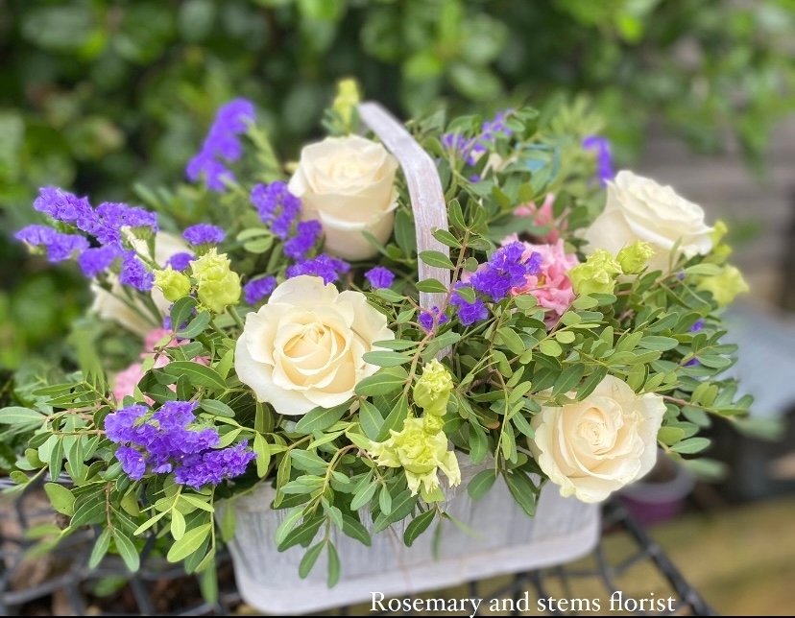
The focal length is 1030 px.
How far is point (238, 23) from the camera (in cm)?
93.4
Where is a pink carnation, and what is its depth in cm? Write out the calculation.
Pixel: (136, 368)
Edges: (113, 392), (186, 340)
Size in pixels = √((186 − 113)² + (392 − 340)²) = 90 px
Actual size ≈ 4.9 cm
Distance from the camera = focal length × actual size ÷ size in pixels = 1030 × 4.9 ÷ 90 = 56.1 cm
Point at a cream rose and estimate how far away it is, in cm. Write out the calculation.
Pixel: (307, 344)
Edges: (242, 381), (374, 308)
Size in pixels = √((374 − 242)² + (381 − 308)²) = 151 px
Actual size ≈ 7.1 cm
Distance from the camera = focal length × actual size ÷ size in pixels = 1030 × 7.1 ÷ 151 = 48.4 cm
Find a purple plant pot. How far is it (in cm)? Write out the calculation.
Pixel: (659, 493)
Edges: (632, 513), (689, 472)
Size in pixels = √((689 − 632)² + (513 − 472)²) = 70 px
Actual size ≈ 7.0 cm
Distance from the camera = focal length × actual size ÷ size in pixels = 1030 × 7.0 ÷ 70 = 103.0 cm
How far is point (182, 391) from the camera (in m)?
0.48
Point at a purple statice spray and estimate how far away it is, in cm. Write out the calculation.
Pixel: (174, 445)
Edges: (105, 424), (245, 466)
Size in pixels = √((245 − 105)² + (466 − 424)²) = 146 px
Actual size ≈ 6.6 cm
Distance from the camera = focal length × actual size ÷ size in pixels = 1030 × 6.6 ÷ 146 = 46.6 cm
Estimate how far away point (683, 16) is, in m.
1.01
